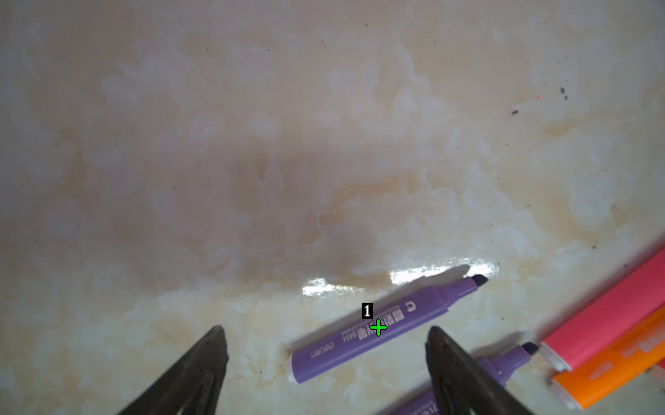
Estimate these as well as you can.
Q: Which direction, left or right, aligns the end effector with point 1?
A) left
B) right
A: B
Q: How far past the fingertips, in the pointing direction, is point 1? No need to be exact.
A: 3 centimeters
